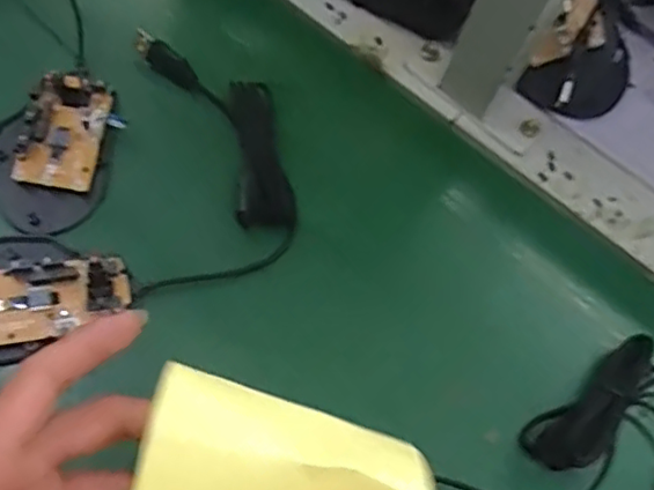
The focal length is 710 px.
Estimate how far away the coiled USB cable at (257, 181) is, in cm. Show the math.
Edges: (140, 30), (138, 299)
Physical size ≈ 16.2 cm
Size in pixels = √((140 - 138)² + (299 - 30)²) = 269 px
Depth = focal length × physical size / size in pixels = 710 × 16.2 / 269 = 42.8 cm
